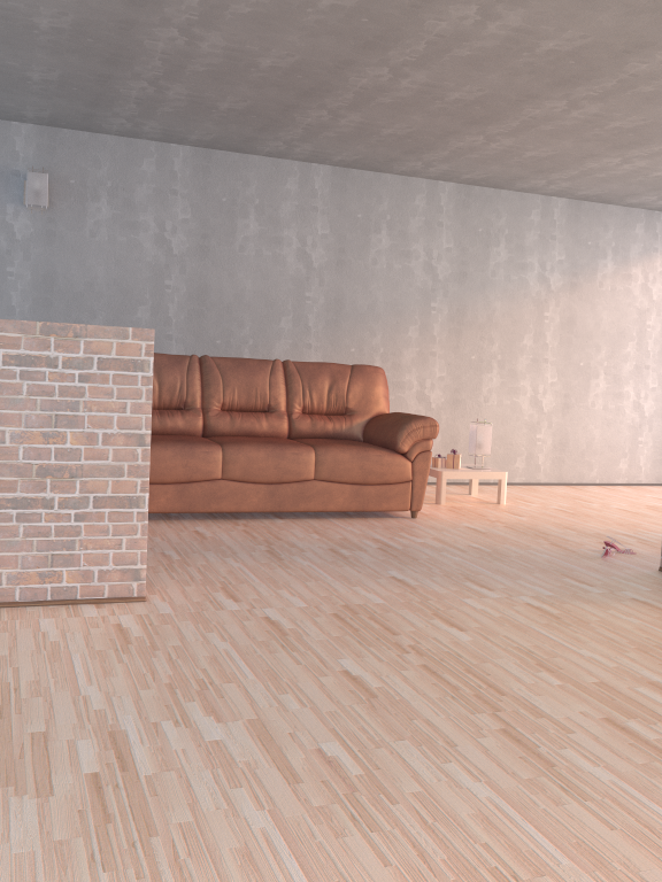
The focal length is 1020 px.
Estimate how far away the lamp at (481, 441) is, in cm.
757.7
